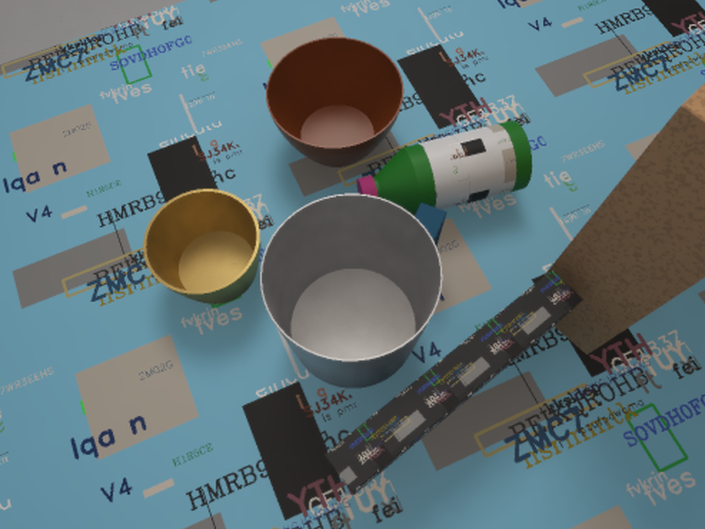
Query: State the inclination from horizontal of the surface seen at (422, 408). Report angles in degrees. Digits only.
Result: 0
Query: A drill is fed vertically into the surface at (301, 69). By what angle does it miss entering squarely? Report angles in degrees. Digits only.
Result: 72
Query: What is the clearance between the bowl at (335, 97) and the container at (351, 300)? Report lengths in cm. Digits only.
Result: 8.5
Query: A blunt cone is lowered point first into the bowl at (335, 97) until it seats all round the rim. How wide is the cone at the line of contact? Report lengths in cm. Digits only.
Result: 12.5
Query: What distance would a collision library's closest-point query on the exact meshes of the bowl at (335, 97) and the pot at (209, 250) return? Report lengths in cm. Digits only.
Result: 7.3
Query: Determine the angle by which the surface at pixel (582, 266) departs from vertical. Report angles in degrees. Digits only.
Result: 0
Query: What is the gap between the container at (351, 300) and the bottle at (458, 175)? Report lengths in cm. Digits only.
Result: 4.5
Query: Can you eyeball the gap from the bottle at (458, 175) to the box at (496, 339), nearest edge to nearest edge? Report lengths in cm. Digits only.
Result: 10.6
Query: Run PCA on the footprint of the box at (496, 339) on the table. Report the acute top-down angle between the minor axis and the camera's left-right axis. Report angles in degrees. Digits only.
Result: 53
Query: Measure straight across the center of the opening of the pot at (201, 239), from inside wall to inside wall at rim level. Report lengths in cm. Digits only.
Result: 9.5
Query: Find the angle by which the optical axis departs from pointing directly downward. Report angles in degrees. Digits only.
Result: 25
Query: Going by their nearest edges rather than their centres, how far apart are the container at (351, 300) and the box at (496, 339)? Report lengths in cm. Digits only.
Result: 2.1
